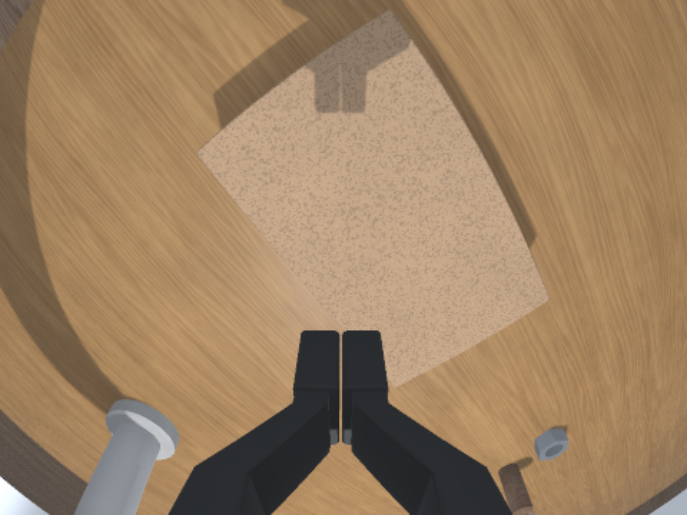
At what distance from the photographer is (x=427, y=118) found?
7.00 inches

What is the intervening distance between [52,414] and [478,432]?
554 millimetres

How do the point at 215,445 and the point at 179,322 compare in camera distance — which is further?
the point at 215,445

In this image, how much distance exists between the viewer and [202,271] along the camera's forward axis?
0.27 m

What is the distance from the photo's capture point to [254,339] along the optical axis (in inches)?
11.90

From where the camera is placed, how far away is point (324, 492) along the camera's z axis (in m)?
0.41

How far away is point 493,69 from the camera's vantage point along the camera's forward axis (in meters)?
0.21

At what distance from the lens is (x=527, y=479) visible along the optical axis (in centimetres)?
41.9

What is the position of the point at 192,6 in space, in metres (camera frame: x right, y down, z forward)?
(-0.099, -0.165, 0.192)

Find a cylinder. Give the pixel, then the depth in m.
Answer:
(515,489), 0.358 m

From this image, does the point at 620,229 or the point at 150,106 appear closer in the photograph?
the point at 150,106

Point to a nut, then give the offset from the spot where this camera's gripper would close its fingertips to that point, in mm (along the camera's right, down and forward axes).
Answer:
[548,441], offset (243, 187, 252)

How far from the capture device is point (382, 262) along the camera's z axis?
8.38 inches

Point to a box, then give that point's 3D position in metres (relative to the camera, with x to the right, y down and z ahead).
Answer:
(381,200), at (0.020, -0.030, 0.197)

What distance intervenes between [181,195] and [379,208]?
0.15 m

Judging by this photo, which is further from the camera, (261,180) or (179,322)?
(179,322)

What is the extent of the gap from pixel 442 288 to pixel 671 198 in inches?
9.93

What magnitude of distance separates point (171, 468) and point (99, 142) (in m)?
0.41

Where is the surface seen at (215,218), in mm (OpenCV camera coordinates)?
(-92, -28, 256)

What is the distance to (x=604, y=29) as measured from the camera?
0.623ft
